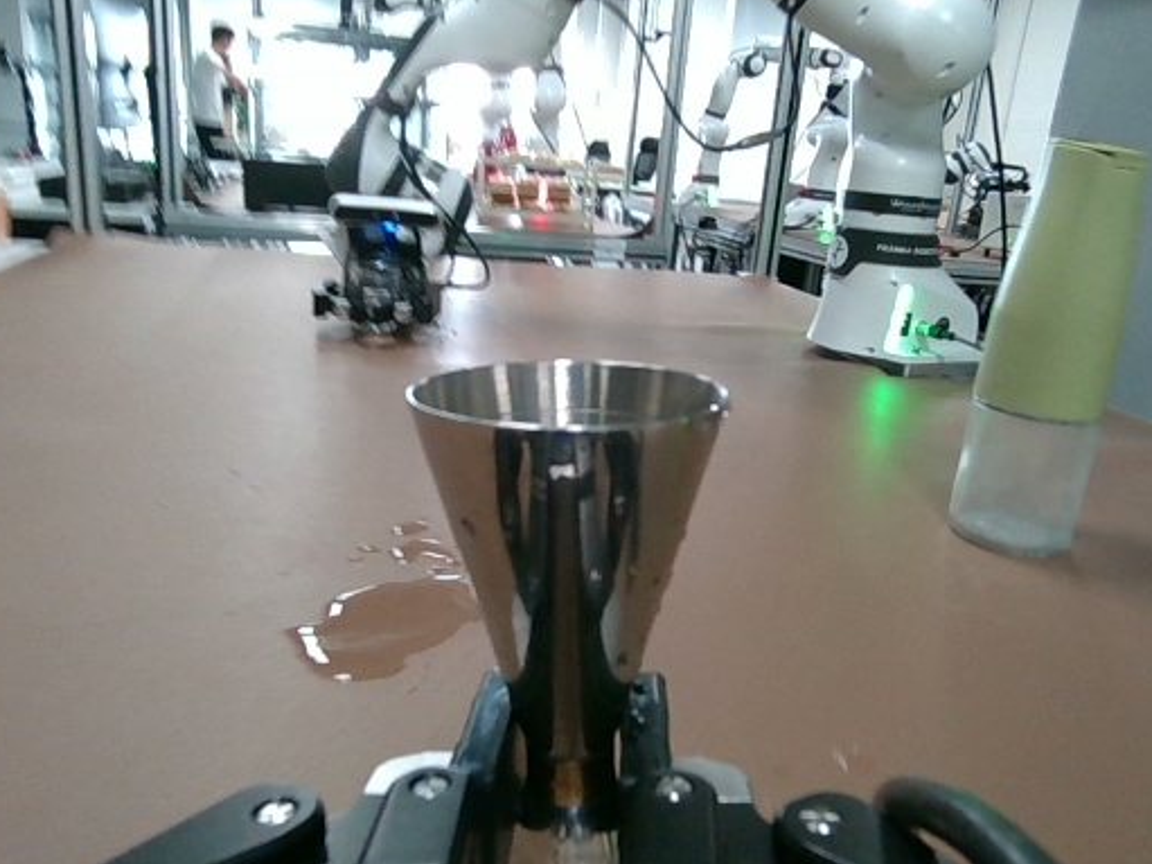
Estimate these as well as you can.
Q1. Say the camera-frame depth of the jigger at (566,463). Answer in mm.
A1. It's about 115 mm away.

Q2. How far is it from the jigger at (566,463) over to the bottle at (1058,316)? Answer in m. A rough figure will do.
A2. 0.44 m or so.

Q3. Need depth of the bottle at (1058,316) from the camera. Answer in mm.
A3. 479 mm from the camera.

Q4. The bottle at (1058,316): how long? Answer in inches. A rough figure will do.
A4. close to 9 in

